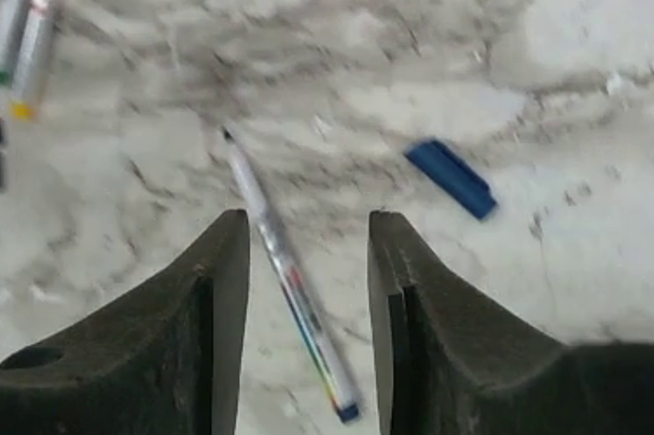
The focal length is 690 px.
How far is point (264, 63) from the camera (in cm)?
30.8
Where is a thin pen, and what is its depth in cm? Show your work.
Pixel: (289, 276)
Edge pixels: (225, 129), (356, 419)
Apparent size = sqrt((356 - 225)^2 + (419 - 129)^2) = 318 px
Actual size: about 13.4 cm
Distance from the camera = focal length * actual size / apparent size = 690 * 13.4 / 318 = 29.1 cm
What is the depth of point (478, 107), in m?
0.286
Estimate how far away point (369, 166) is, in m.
0.295
